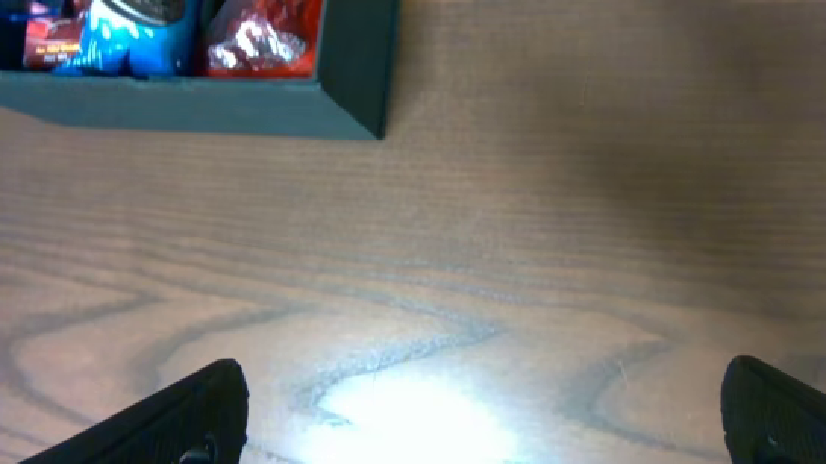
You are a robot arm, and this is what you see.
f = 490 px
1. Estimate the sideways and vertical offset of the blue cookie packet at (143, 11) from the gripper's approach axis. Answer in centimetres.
left by 15.0 / up by 6.4
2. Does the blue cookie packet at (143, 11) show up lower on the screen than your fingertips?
no
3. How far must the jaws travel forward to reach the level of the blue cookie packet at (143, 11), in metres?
0.162
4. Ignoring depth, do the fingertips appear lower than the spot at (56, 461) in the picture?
no
